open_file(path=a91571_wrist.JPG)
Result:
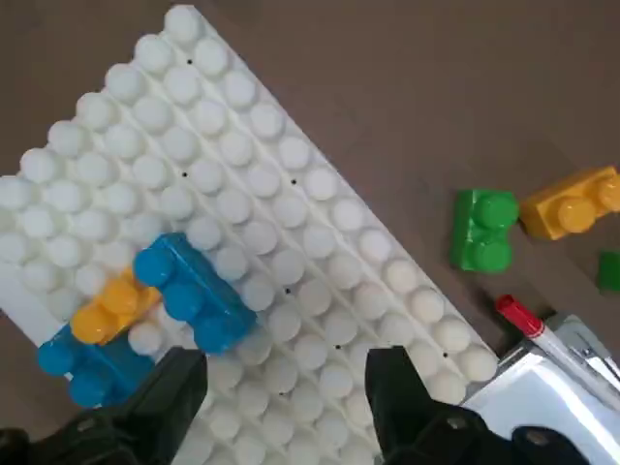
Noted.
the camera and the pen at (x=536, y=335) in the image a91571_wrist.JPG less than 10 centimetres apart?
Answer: No.
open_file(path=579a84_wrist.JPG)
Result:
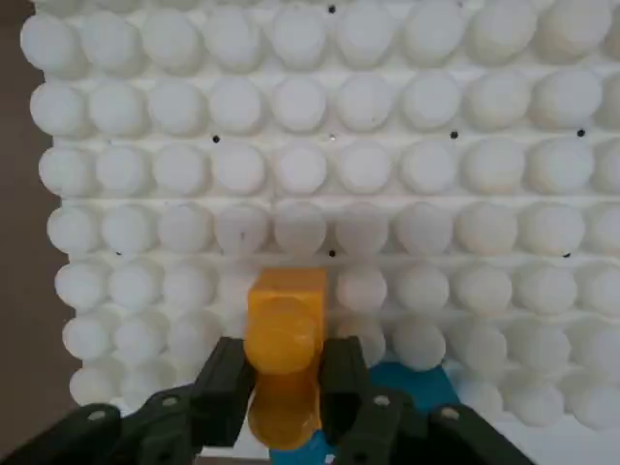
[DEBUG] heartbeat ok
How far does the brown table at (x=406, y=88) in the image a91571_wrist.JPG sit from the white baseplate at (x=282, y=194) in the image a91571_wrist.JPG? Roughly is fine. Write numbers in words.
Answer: Fourteen centimetres.
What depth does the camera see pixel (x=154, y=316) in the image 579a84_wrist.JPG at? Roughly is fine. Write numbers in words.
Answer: Twenty-one centimetres.
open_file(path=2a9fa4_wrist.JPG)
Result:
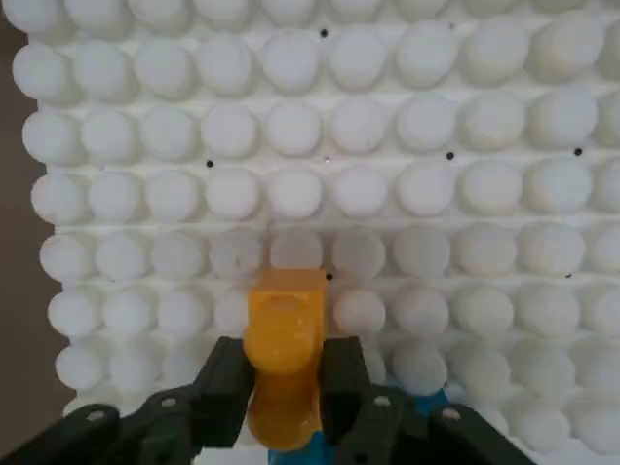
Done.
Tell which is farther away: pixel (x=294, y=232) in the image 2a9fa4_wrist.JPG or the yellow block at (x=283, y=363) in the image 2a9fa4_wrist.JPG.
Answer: Pixel (x=294, y=232) in the image 2a9fa4_wrist.JPG.
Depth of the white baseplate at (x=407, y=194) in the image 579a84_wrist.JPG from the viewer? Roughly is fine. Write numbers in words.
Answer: Twenty centimetres.
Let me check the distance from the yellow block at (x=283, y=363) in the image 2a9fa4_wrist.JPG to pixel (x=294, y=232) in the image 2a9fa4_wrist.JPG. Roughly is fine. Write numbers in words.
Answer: Eight centimetres.
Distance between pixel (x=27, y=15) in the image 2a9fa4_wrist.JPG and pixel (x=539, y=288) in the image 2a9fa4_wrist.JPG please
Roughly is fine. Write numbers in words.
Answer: Twenty-eight centimetres.
